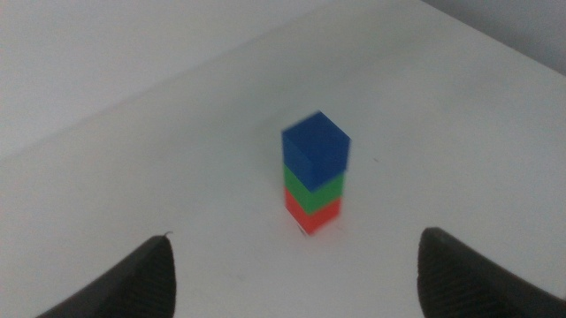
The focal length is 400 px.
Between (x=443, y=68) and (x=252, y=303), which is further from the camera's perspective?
(x=443, y=68)

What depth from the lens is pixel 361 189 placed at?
0.526m

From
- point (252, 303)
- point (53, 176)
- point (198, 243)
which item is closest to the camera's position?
point (252, 303)

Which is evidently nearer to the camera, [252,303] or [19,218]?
[252,303]

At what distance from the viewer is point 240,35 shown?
71.4 cm

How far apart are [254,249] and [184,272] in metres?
0.086

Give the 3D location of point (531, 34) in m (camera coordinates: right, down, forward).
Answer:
(0.478, -0.248, 0.788)

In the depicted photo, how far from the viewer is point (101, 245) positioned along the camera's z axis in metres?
0.504

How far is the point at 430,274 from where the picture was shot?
0.109 m

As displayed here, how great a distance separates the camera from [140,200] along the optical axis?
1.772 ft

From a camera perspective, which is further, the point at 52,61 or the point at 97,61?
the point at 97,61

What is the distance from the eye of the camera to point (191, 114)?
0.633m

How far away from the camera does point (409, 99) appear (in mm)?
619

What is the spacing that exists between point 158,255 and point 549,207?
0.526 m

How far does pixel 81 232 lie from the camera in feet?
1.694

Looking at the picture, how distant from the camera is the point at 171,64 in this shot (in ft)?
2.175

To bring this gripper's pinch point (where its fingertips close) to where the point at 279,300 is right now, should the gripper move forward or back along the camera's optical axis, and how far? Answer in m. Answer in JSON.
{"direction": "forward", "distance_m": 0.326}

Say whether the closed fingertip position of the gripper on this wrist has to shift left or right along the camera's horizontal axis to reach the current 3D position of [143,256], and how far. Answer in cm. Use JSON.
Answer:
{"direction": "left", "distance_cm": 3.9}

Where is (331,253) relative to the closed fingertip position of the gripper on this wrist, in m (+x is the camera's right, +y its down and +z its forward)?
(0.048, 0.082, 0.356)

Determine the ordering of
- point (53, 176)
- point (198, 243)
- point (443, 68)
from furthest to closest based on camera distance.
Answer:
1. point (443, 68)
2. point (53, 176)
3. point (198, 243)

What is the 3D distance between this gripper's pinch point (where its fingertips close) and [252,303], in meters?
0.353

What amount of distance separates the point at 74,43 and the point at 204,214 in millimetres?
293

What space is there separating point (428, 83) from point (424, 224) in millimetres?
256

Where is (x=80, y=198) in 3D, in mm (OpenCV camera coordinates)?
(-282, 51, 549)

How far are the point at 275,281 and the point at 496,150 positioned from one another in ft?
1.139

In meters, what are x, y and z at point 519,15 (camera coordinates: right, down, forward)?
(0.460, -0.289, 0.795)

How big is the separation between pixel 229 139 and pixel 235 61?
17.9cm
